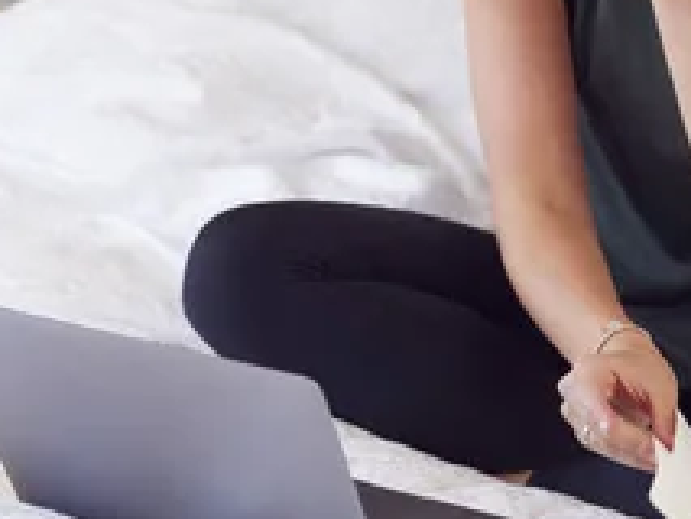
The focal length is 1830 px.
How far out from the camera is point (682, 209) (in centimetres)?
126

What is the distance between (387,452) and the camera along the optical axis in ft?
3.83

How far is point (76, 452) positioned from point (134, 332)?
0.37 meters

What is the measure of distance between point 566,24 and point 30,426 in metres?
0.50

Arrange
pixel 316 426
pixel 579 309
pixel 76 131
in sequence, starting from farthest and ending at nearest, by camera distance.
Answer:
pixel 76 131
pixel 579 309
pixel 316 426

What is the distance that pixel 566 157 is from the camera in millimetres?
1232

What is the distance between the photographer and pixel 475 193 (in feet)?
5.18

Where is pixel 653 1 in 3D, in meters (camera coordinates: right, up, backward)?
(0.19, 0.16, -1.12)

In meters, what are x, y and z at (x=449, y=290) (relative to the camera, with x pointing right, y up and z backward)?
(0.08, -0.02, -1.33)

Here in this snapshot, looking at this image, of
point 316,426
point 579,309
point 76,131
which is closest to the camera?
point 316,426

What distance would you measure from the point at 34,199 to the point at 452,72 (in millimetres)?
396

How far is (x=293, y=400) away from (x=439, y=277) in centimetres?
50

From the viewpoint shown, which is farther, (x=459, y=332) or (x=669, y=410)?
(x=459, y=332)

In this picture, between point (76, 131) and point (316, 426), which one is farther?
point (76, 131)

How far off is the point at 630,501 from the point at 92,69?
0.82 m

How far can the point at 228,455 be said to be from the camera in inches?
35.5

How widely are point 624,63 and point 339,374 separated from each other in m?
0.29

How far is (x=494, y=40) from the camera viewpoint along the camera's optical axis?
125 cm

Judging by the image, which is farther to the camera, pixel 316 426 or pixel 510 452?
pixel 510 452

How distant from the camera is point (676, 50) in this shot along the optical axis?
1085mm

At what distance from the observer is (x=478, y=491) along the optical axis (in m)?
1.10

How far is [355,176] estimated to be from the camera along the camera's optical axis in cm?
154

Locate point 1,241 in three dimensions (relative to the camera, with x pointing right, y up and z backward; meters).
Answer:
(-0.28, 0.01, -1.51)
